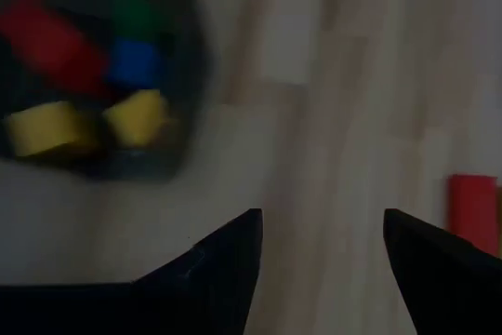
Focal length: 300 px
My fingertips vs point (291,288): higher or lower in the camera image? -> higher
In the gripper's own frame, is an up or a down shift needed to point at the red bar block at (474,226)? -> down
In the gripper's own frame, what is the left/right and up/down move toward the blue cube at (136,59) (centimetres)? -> 12.1 to the left, 5.4 up
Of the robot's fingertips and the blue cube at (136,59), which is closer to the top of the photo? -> the blue cube at (136,59)
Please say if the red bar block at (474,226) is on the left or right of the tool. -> right
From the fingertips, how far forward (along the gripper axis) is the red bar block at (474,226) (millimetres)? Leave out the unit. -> 91
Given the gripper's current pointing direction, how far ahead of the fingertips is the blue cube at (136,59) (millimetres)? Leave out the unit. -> 123
